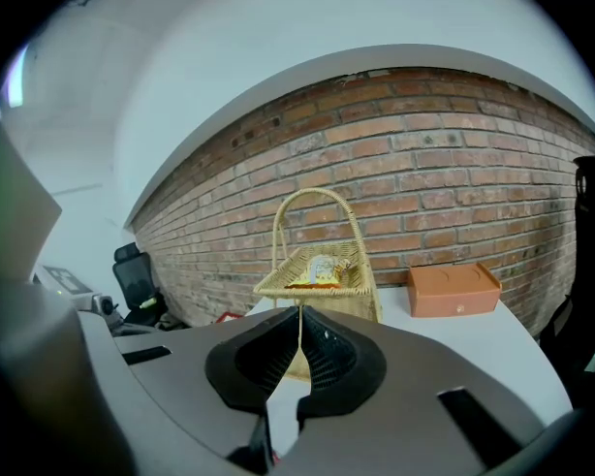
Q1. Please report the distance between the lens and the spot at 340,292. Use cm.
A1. About 15.3 cm.

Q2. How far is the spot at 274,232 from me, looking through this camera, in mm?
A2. About 256 mm.

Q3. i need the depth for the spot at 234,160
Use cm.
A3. About 52.5 cm.

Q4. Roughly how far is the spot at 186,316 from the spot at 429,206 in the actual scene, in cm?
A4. About 208.4 cm.

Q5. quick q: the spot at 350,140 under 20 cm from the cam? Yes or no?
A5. No.

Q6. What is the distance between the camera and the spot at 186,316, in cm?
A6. About 127.3 cm.

